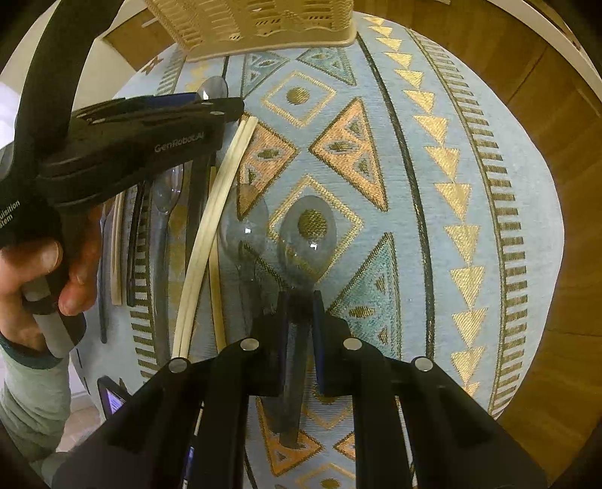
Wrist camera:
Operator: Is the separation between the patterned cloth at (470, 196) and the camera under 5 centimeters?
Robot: No.
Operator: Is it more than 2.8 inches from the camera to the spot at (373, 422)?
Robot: No.
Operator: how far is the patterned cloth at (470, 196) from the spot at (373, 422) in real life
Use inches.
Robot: Around 5.7 inches, point to point.
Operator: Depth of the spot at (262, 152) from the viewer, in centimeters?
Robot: Around 14.7 centimeters.
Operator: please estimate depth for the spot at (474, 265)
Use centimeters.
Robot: Its depth is about 11.6 centimeters.
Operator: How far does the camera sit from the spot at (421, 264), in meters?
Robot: 0.123 meters, roughly.
